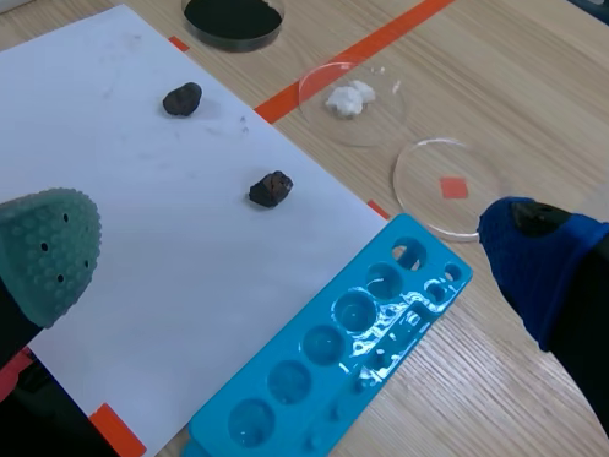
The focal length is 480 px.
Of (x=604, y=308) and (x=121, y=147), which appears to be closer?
(x=604, y=308)

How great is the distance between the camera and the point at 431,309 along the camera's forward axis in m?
0.236

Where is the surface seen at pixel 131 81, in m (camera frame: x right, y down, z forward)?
(-0.133, -0.114, 0.372)

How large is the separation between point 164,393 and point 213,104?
212mm

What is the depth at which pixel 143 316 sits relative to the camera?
0.291m

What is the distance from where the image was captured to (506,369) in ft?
0.990

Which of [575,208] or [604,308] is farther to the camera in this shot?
[575,208]

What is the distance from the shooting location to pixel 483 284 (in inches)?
12.92

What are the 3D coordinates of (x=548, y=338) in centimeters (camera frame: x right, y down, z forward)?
(4.9, 2.2, 9.4)

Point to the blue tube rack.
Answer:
(341, 363)

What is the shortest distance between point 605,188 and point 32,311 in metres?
0.427

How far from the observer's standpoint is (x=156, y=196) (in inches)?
12.92

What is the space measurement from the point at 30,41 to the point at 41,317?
14.23 inches

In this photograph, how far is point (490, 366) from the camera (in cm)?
30.1

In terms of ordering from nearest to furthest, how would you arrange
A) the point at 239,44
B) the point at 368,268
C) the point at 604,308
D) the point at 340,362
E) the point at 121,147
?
the point at 604,308 < the point at 340,362 < the point at 368,268 < the point at 121,147 < the point at 239,44

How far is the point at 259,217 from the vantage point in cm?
33.1

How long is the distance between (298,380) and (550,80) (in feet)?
1.296

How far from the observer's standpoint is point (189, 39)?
40.2 cm
